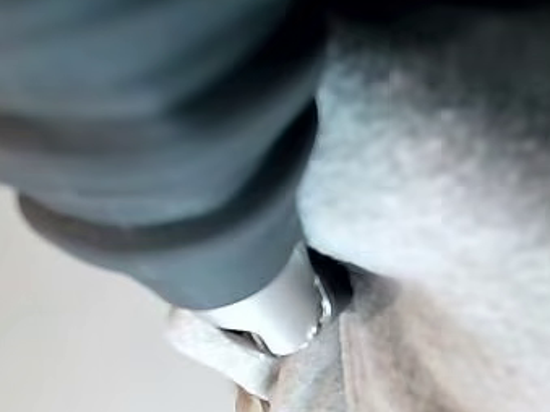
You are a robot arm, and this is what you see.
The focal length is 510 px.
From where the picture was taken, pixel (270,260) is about 84 mm away.
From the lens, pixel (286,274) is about 92 mm away.
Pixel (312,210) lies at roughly 86 mm from the camera.
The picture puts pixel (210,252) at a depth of 74 mm.
